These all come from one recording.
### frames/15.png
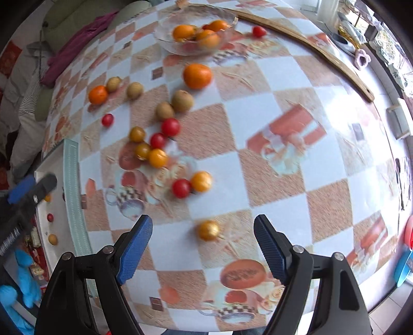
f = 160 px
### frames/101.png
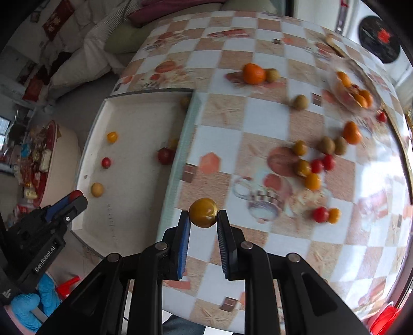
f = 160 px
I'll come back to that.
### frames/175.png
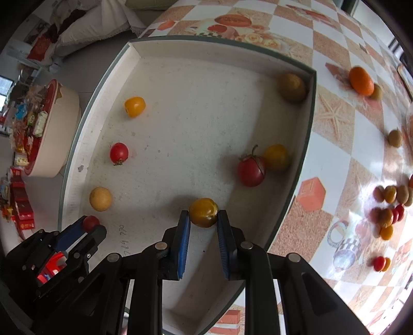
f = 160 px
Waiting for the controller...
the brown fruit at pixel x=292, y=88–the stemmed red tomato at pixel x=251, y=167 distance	79 mm
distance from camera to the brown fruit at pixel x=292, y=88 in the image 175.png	102 mm
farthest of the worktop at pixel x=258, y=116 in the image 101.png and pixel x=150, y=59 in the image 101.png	Pixel x=150, y=59 in the image 101.png
